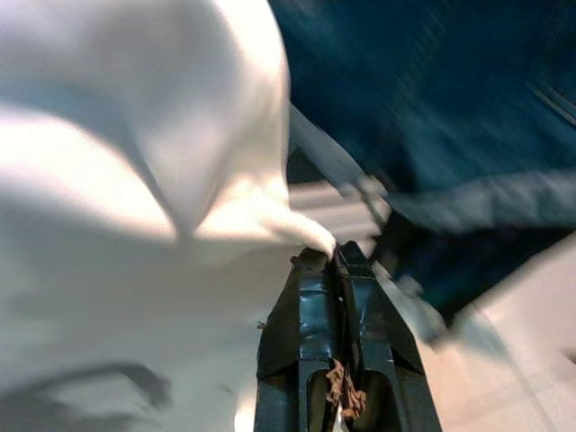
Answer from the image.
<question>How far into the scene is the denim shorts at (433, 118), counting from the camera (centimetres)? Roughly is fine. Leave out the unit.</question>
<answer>31</answer>
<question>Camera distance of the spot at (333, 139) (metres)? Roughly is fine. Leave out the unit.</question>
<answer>0.35</answer>
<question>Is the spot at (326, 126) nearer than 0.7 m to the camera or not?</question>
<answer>Yep</answer>
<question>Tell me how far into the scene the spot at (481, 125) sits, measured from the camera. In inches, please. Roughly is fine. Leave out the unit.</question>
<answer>12</answer>
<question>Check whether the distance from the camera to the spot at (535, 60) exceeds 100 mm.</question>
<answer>Yep</answer>
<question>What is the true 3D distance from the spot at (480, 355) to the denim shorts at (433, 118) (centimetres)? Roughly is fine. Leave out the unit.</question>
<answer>88</answer>
